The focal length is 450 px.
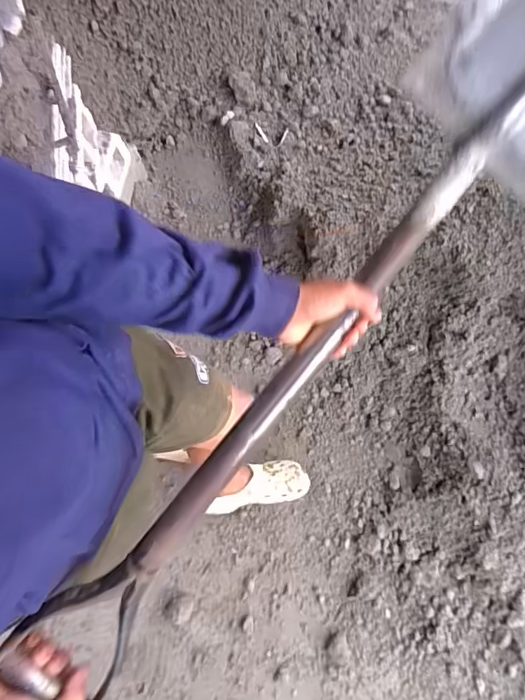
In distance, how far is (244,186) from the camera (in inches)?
50.95

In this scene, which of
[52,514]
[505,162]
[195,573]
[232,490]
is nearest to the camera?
[52,514]

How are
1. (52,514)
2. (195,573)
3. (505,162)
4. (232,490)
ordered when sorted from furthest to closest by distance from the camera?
(195,573)
(232,490)
(505,162)
(52,514)

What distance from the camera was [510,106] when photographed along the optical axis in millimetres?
437

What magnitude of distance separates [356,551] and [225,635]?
1.127 ft

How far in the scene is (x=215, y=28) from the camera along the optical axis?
1294 mm

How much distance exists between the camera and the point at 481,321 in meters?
1.03

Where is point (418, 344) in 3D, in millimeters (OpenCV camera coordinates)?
(385, -28, 1093)

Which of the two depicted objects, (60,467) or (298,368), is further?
(298,368)

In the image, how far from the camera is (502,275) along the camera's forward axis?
96.3 centimetres

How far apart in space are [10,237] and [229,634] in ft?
3.60

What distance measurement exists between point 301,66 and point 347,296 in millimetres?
1284

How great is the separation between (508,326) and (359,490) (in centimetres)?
54.1

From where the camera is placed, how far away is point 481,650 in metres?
1.09

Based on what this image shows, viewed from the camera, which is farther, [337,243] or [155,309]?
[337,243]

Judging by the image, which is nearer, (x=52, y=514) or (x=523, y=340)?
(x=52, y=514)

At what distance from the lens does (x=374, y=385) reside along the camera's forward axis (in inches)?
45.96

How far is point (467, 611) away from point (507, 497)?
11.31 inches

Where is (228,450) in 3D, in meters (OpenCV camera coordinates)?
(-0.032, 0.093, 0.478)

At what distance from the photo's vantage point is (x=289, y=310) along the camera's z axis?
431mm

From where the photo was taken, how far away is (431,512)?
1094 mm

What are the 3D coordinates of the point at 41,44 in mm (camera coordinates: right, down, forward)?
(-448, -627, 859)

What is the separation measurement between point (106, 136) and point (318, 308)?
89.3 cm
